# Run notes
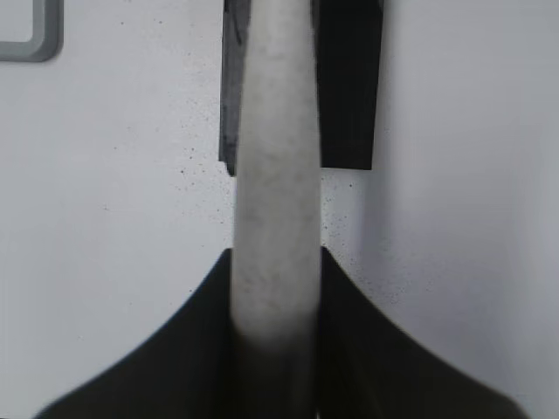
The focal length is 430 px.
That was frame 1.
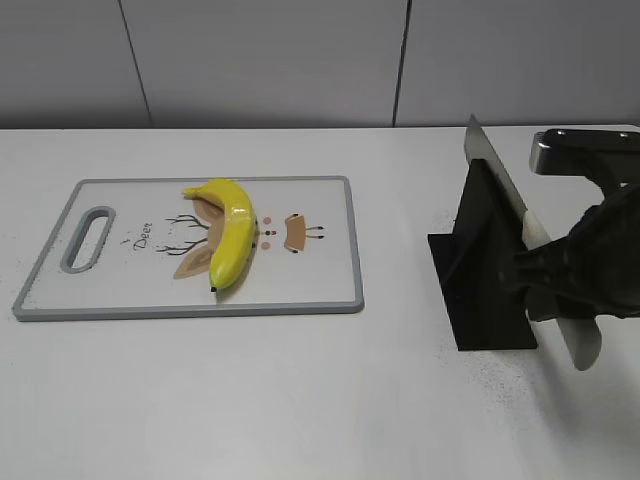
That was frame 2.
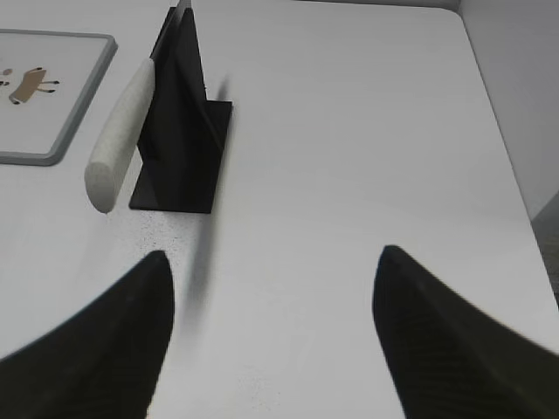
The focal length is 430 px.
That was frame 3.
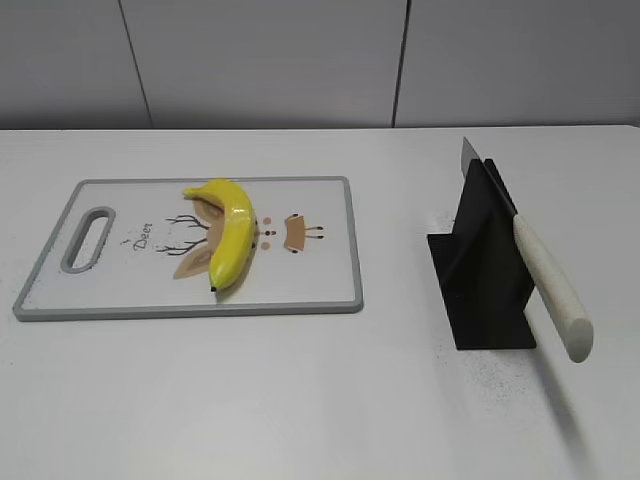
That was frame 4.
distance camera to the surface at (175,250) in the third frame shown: 387 mm
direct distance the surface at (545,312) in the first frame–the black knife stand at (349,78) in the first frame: 155 mm
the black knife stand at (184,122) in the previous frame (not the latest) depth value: 406 mm
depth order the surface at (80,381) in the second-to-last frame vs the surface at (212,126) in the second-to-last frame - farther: The surface at (212,126) in the second-to-last frame
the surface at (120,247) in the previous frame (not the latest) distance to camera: 389 mm
